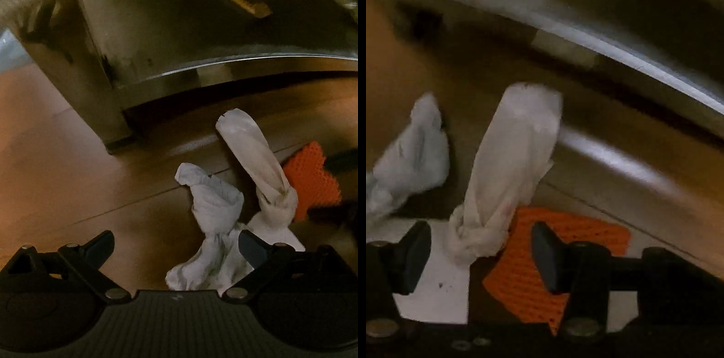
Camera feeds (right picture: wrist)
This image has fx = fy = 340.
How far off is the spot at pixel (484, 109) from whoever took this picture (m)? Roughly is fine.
0.26

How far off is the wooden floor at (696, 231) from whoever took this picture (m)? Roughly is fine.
0.25

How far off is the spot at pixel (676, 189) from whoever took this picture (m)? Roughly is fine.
0.26

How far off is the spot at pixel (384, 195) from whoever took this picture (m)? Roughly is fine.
0.22

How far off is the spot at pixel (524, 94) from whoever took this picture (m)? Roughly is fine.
0.25

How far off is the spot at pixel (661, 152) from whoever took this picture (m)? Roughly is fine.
0.26

